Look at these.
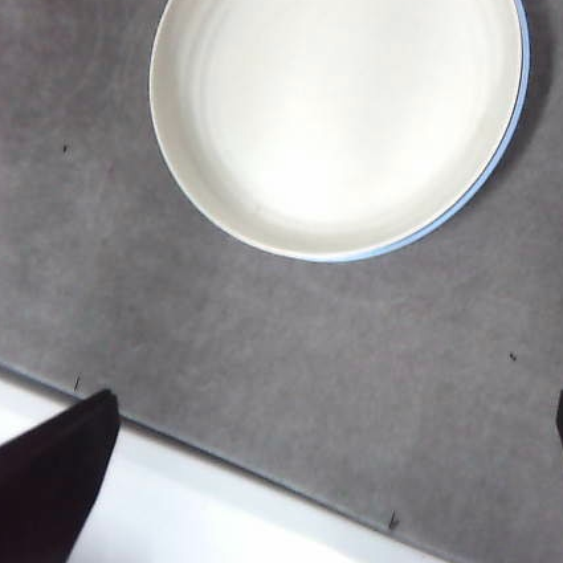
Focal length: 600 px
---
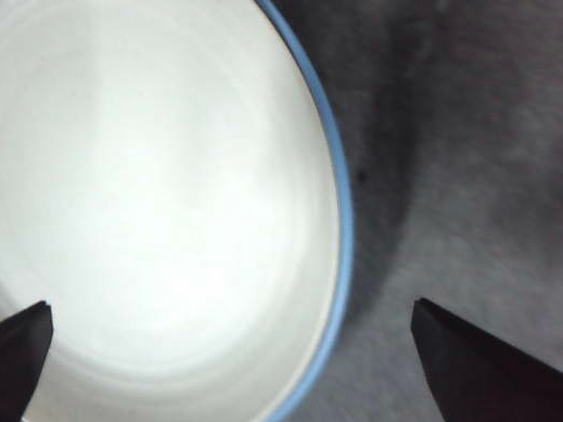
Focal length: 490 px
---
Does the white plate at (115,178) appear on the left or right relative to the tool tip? left
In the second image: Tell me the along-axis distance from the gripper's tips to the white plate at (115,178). 9.0 centimetres
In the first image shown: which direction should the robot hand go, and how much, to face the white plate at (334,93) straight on left by 0.2 centimetres, up by 4.0 centimetres
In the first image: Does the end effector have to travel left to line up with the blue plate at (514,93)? no
